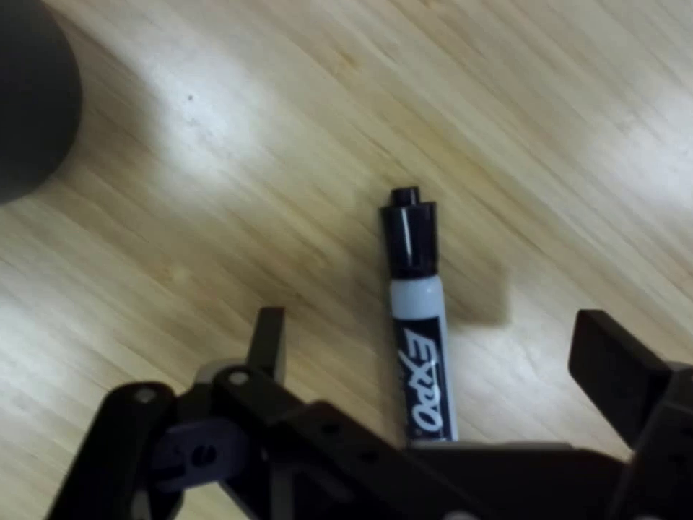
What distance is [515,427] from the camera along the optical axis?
7.52 inches

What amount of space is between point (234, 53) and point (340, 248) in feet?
0.225

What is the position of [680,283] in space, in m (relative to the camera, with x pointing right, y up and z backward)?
(0.119, -0.008, -0.192)

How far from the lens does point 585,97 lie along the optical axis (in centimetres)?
17.8

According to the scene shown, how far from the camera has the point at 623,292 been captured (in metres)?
0.189

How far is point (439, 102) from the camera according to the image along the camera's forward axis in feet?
0.563

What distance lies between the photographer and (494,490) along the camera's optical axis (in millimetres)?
86

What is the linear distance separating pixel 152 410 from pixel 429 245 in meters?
0.092

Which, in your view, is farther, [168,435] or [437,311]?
[437,311]

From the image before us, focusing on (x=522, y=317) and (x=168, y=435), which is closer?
(x=168, y=435)

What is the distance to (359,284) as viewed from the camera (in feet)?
0.580

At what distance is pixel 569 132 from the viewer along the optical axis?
0.587ft

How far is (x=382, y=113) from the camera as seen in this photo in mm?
170

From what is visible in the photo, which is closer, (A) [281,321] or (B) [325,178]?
(A) [281,321]

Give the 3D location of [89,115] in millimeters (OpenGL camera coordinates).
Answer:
(-78, 44, -159)

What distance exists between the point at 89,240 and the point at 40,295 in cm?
2.3

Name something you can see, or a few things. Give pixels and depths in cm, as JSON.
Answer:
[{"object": "marker", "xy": [414, 300], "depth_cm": 15.9}]

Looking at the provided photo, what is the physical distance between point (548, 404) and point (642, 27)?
0.131 meters
